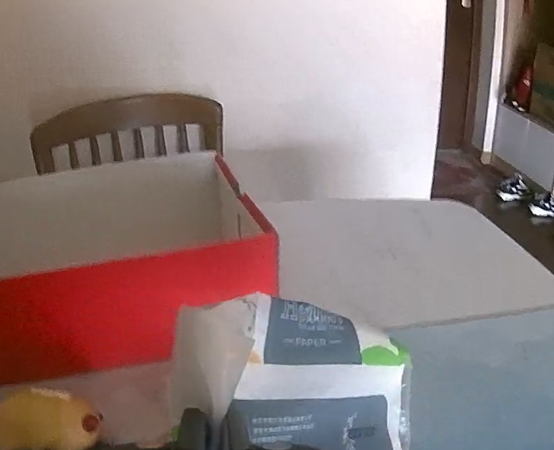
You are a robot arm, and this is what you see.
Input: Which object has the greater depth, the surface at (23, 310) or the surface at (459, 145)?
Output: The surface at (459, 145) is further away.
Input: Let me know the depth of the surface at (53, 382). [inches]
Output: That's 16.1 inches.
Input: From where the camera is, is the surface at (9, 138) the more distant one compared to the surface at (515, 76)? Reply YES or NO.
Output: NO.
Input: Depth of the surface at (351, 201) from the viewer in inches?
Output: That's 29.3 inches.
